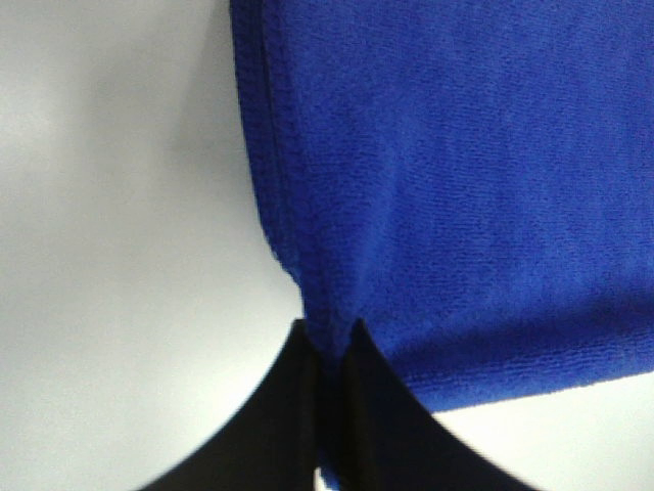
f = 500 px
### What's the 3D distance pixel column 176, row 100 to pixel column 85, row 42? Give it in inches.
About 0.9 in.

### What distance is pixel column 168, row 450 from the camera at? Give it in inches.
Looks like 6.3 in.

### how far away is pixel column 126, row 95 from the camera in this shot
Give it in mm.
Approximately 126 mm.

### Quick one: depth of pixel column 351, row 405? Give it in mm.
About 82 mm.

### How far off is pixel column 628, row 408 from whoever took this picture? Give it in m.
Around 0.258 m.

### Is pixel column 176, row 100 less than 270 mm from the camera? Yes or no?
Yes

